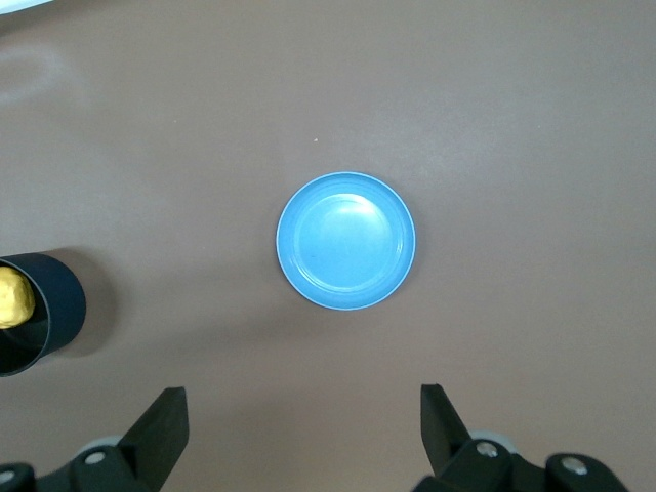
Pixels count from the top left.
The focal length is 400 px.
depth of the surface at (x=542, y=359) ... 0.585m
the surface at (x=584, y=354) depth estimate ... 0.581m
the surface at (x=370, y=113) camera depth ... 0.560m
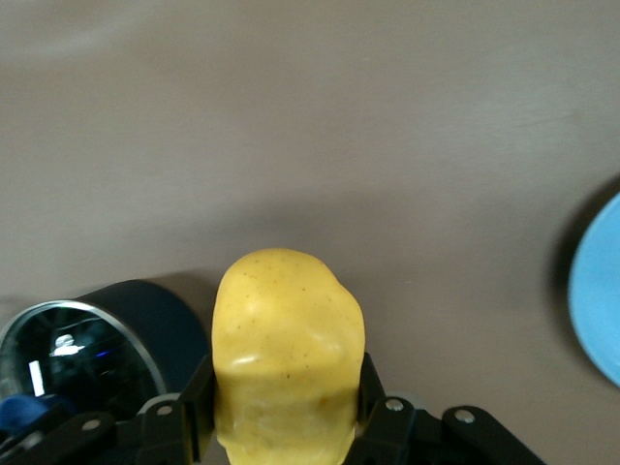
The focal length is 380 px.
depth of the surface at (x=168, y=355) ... 0.318m
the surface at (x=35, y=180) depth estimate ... 0.395m
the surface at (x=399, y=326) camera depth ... 0.331m
